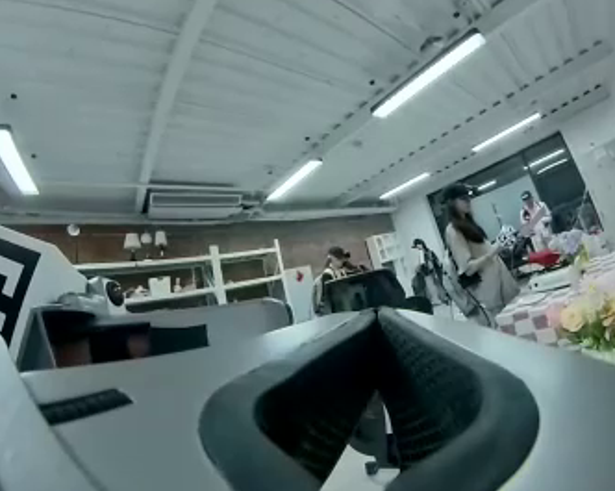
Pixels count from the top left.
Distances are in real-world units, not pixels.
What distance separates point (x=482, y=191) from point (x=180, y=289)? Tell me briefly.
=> The straight-line distance between point (x=482, y=191) and point (x=180, y=289) is 5.31 metres.
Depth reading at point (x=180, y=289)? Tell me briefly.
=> From the lens, point (x=180, y=289) is about 3.95 metres away.
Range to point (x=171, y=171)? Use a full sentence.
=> Seen from the camera, point (x=171, y=171) lies at a depth of 3.55 metres.
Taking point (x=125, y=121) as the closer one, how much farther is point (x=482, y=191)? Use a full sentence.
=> Taking point (x=125, y=121) as the reference, point (x=482, y=191) is farther away by 2.17 metres.
